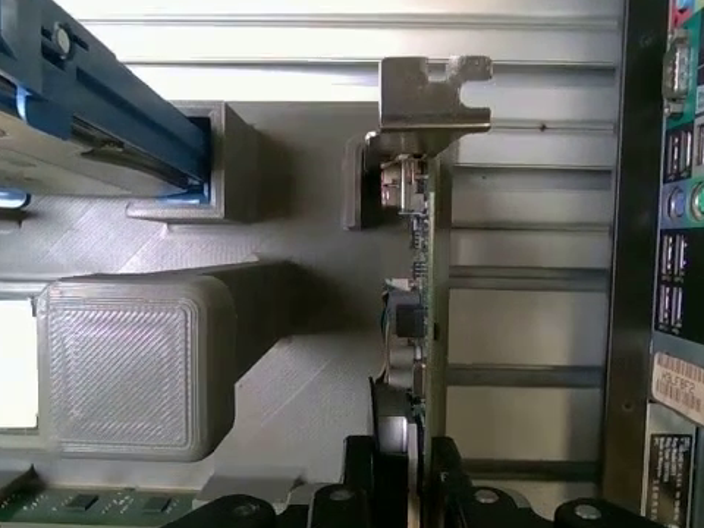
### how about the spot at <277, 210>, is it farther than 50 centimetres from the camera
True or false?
False.

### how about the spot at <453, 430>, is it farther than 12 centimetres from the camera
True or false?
True.

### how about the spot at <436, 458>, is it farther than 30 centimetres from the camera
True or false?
False.

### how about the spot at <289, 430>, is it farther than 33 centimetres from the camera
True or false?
False.

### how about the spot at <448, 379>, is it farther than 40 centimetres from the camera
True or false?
False.

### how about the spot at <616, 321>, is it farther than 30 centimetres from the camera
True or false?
False.

